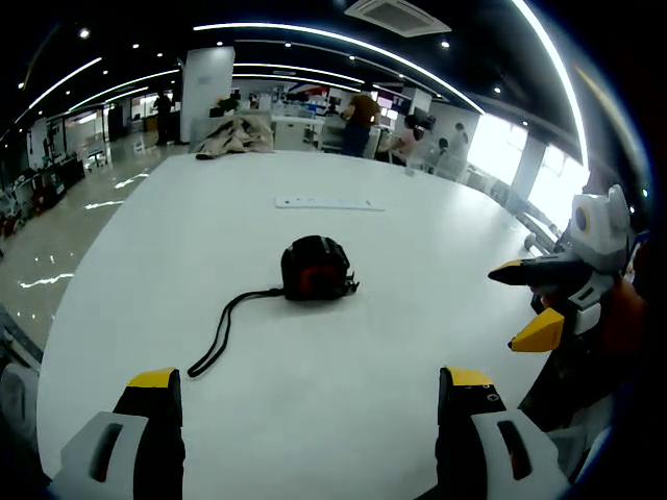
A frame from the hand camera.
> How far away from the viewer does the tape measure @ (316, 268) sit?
266 mm
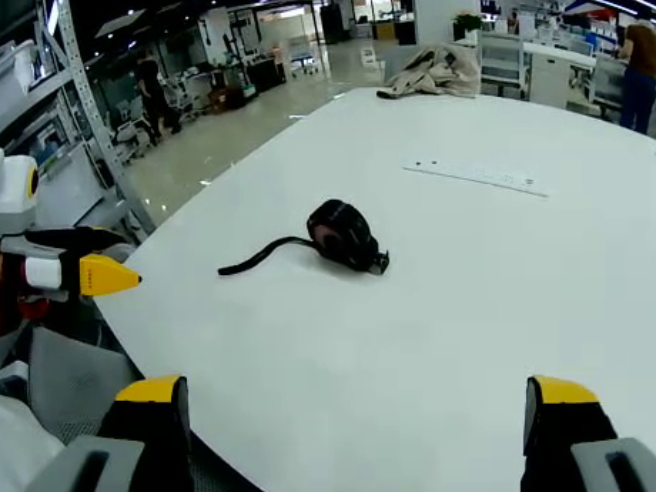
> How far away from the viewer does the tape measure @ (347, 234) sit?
374 mm
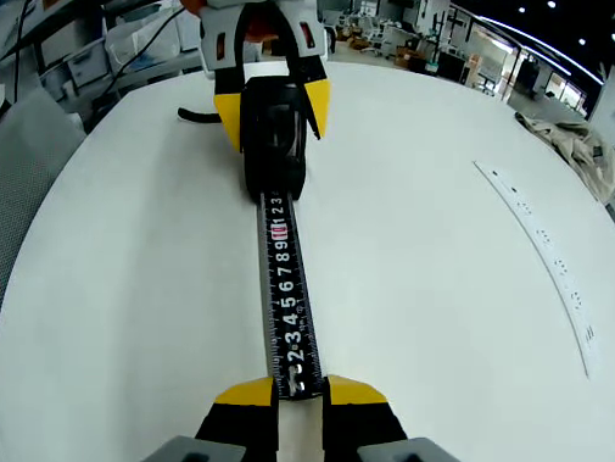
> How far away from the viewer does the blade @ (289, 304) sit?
135 mm
